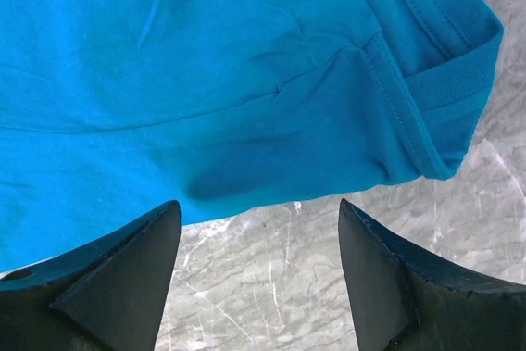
left or right from the jaws to the bright blue t-shirt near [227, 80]: left
the bright blue t-shirt forward separation from the gripper tips along the gripper's axis: 4.2 cm
